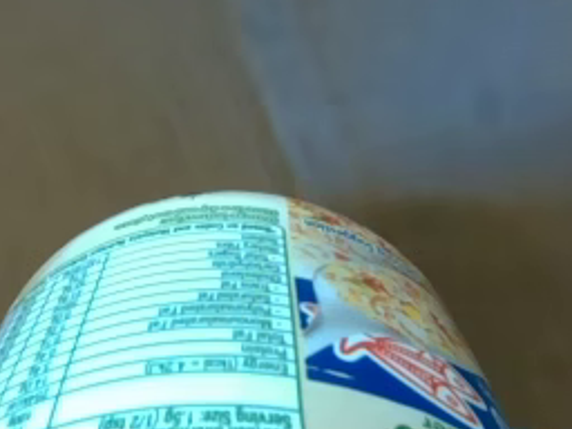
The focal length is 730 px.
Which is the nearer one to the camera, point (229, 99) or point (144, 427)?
point (144, 427)

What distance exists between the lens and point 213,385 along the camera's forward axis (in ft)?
0.216

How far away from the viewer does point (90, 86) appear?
0.551 ft

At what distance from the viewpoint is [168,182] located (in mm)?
185

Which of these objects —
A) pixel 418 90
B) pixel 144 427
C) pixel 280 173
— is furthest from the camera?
pixel 280 173

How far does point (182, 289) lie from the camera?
7.7 cm

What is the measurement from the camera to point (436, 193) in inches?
6.45

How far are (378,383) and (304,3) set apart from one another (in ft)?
0.289

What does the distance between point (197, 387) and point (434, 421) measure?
23mm

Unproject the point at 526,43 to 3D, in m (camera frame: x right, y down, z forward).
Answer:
(0.042, -0.031, 0.133)

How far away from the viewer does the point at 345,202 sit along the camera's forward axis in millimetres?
173

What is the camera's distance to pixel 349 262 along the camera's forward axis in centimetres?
8.6

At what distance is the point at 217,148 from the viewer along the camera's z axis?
0.563 ft

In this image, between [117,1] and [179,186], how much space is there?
5.2 cm

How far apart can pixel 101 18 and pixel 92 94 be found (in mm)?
22

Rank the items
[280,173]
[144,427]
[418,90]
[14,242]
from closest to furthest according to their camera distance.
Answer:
[144,427]
[418,90]
[280,173]
[14,242]

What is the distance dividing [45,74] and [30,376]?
11.4 centimetres

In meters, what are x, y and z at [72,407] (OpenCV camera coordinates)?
(-0.020, 0.018, 0.065)

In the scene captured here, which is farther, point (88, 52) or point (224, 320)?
point (88, 52)

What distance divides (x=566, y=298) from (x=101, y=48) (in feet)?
0.403

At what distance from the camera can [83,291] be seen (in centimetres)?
8.1

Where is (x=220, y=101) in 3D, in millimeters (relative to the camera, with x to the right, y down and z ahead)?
(-15, -25, 161)

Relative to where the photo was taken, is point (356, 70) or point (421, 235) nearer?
point (356, 70)
